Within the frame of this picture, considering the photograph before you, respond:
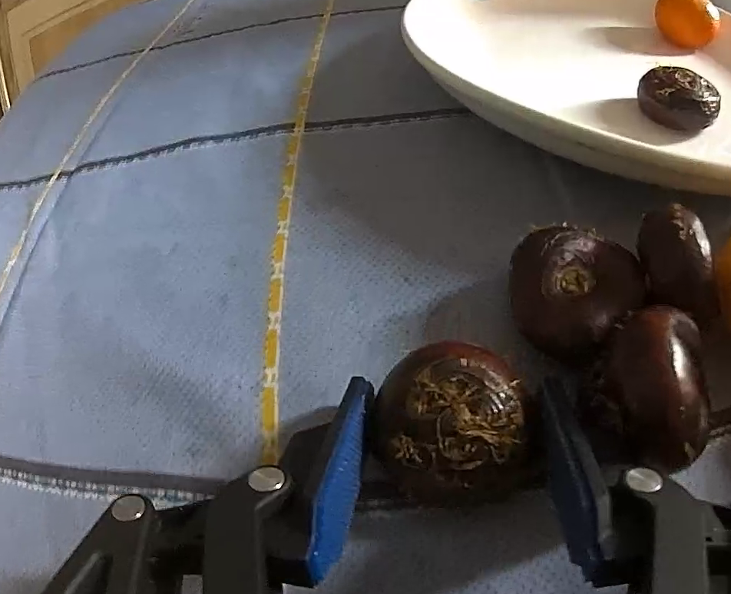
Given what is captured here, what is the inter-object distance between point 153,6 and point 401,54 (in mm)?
355

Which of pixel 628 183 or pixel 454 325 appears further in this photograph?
pixel 628 183

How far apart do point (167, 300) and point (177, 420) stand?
0.048 m

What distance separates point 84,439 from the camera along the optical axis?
13.5cm

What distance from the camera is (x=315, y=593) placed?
10.2cm

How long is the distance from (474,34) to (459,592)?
27.0 centimetres

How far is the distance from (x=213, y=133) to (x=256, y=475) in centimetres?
19.3

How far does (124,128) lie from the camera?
24.7 cm

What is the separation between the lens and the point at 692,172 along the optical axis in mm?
124

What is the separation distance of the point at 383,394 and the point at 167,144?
0.190 metres

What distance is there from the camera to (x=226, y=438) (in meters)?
0.131

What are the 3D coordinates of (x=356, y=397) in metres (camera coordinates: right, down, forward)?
(-0.003, 0.025, 0.114)

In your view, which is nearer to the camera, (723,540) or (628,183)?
(723,540)

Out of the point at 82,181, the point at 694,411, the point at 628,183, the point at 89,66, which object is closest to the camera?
the point at 694,411

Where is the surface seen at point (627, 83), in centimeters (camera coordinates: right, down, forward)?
(13.8, -11.7, 20.8)

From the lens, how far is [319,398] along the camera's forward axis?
0.135m

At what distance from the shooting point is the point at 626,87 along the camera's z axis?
0.205 meters

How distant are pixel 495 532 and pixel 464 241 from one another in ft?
0.320

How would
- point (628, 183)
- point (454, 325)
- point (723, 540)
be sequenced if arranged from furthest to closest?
point (628, 183) > point (454, 325) > point (723, 540)

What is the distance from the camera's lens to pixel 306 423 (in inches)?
5.16

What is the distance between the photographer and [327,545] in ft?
0.245

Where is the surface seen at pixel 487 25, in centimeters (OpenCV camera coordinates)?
(6.9, -16.6, 24.8)

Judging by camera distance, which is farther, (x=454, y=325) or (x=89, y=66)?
(x=89, y=66)
